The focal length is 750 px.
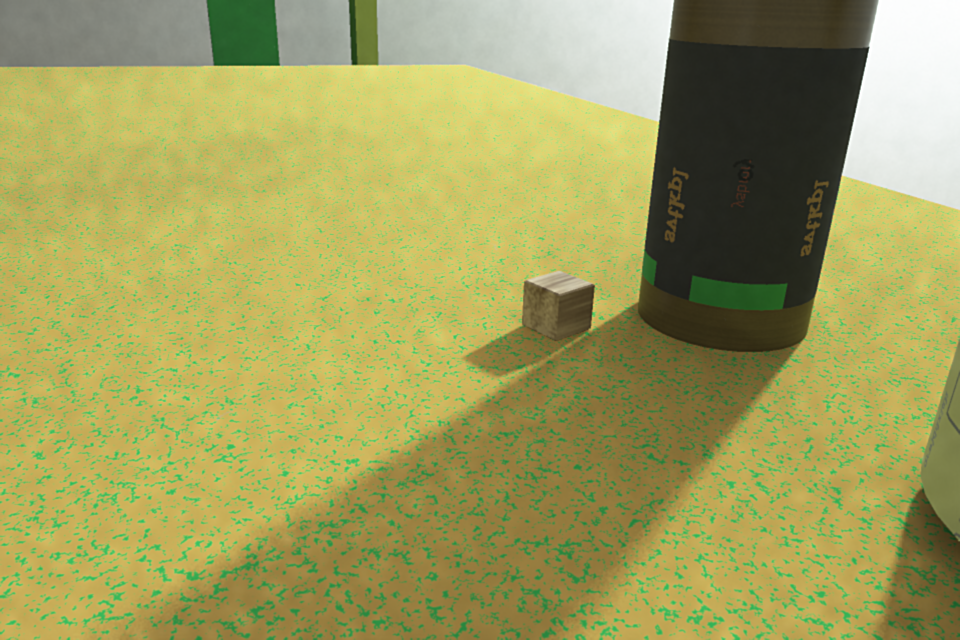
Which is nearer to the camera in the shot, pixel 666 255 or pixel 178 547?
pixel 178 547

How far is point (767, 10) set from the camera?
0.206 m

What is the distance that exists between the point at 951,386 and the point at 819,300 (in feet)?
0.441

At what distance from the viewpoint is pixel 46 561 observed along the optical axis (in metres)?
0.149

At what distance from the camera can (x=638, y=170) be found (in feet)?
1.646

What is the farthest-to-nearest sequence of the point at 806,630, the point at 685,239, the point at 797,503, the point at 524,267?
1. the point at 524,267
2. the point at 685,239
3. the point at 797,503
4. the point at 806,630

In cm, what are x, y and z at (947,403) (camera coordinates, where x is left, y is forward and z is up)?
(-10.1, 16.2, -1.8)

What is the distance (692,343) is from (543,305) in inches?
2.03

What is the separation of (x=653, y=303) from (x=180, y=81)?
2.721 feet

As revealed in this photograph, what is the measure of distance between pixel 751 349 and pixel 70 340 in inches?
8.73

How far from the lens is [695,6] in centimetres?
22.0

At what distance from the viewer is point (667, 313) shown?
9.99 inches

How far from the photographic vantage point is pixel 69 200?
39.8 centimetres

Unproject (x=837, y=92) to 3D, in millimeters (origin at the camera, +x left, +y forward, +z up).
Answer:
(-103, 216, 66)

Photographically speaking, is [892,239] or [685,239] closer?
[685,239]

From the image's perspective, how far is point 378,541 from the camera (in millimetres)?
157

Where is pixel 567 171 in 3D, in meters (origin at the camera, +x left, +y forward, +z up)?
(-0.058, 0.494, 0.098)

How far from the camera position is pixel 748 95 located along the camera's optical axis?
216 mm

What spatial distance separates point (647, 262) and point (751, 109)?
6.4cm

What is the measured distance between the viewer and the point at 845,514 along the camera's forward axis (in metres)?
0.169

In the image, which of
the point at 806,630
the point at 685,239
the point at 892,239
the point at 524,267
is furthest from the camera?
the point at 892,239

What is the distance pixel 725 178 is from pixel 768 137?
0.017m
